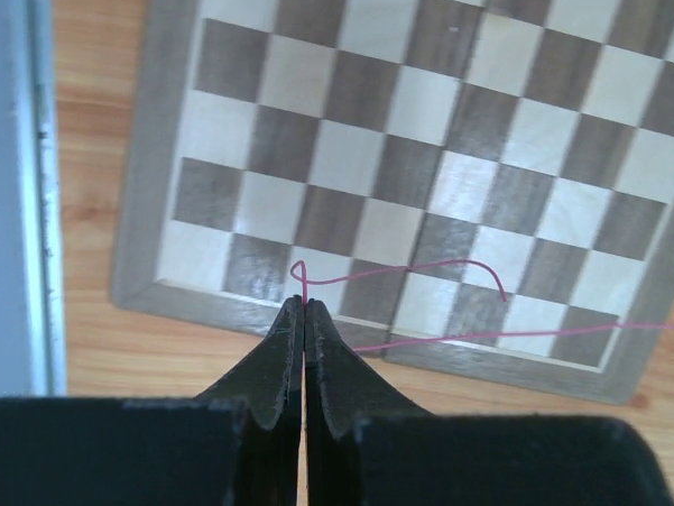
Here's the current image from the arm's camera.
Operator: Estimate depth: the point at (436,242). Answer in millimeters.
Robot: Estimated at 243 millimeters.
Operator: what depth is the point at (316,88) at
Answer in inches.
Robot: Depth: 8.6 inches.
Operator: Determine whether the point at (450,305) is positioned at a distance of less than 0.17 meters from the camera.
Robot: no
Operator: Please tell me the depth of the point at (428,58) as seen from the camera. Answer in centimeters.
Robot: Somewhere near 21.9 centimeters.
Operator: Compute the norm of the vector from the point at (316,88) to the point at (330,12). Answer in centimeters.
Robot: About 3.2 centimeters.
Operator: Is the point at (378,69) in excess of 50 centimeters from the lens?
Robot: no
